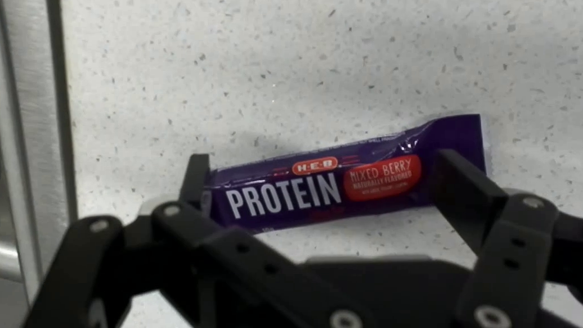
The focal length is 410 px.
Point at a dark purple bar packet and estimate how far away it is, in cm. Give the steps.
Pixel: (360, 178)
Endpoints: (338, 146), (354, 214)
Apparent size = sqrt((354 - 338)^2 + (214 - 146)^2) = 70 px
Actual size ≈ 3.5 cm
Depth = focal length * actual size / apparent size = 410 * 3.5 / 70 = 20.5 cm
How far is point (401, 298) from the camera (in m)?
0.083
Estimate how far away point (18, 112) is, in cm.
23.6
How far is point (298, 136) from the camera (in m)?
0.210
